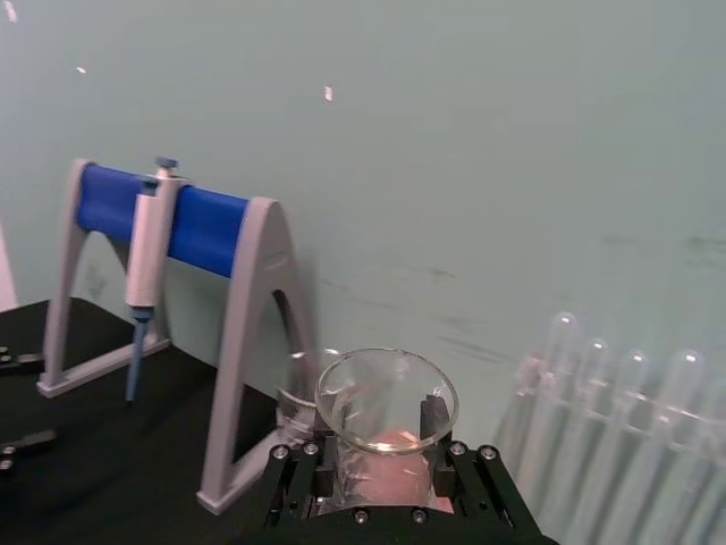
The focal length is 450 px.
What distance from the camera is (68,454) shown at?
0.45m

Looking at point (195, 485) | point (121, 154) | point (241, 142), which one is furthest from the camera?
point (121, 154)

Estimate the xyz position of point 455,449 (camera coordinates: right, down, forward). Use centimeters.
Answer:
(3.0, 5.6, 14.2)

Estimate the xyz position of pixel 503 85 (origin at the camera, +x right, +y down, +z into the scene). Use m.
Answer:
(0.104, -0.136, 0.322)

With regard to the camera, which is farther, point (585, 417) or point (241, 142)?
point (241, 142)

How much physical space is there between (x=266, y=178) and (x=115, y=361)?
33.3 centimetres

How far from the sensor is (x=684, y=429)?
310mm

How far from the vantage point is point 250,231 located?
1.181ft

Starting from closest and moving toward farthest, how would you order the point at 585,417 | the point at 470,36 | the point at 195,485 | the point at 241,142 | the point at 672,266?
the point at 672,266, the point at 470,36, the point at 585,417, the point at 195,485, the point at 241,142

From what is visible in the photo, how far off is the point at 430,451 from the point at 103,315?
2.421 feet

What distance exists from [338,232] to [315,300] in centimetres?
8.4

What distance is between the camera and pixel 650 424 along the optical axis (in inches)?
12.82

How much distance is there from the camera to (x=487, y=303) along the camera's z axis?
37.4 cm

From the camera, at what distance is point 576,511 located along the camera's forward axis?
376mm

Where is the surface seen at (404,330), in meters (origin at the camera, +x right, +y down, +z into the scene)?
(0.042, 0.056, 0.427)

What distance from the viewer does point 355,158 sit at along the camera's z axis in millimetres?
408

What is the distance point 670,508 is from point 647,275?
18.4 centimetres

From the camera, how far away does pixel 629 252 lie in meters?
0.31

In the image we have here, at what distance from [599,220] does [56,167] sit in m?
0.79

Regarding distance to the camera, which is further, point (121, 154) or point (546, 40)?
point (121, 154)

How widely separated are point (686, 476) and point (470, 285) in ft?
0.68

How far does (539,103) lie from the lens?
31.2 cm

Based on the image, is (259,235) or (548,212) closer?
(548,212)
